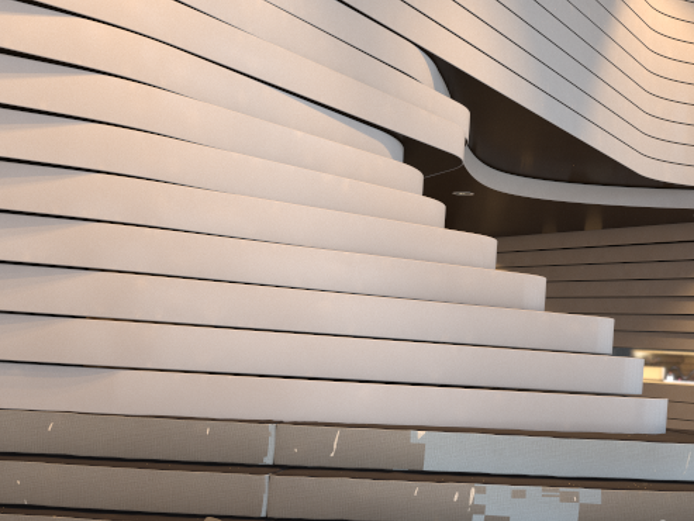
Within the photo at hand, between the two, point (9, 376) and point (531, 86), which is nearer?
point (9, 376)

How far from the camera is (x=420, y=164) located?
7.54 metres

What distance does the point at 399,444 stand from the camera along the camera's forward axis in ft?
15.9

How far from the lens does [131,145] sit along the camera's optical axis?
4669mm

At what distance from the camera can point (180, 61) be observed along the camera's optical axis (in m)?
4.93

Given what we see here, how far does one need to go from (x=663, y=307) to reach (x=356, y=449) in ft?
29.3

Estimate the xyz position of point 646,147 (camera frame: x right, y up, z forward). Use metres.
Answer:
(2.58, 0.96, 11.02)

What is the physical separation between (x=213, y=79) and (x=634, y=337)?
30.4 feet

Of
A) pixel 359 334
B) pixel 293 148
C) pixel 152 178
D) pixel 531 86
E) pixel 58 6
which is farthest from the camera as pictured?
pixel 531 86

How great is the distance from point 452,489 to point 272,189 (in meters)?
1.48

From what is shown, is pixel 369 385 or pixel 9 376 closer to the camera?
pixel 9 376

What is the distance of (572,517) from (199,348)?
160cm

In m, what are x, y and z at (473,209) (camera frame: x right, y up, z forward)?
(1.25, 0.50, 12.55)

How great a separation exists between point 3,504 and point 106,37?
1.76 metres

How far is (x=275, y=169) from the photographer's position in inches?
208

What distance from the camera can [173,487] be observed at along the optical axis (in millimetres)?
4450

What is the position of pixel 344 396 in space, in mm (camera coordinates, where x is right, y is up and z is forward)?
(-12, -542, 4923)

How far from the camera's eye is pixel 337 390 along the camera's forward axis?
16.1 feet

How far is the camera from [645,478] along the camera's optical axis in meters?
5.19

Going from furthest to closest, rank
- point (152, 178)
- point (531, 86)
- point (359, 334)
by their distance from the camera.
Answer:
1. point (531, 86)
2. point (359, 334)
3. point (152, 178)

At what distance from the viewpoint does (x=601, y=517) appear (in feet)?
16.0

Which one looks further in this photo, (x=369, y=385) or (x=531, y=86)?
(x=531, y=86)

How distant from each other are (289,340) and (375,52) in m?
2.07
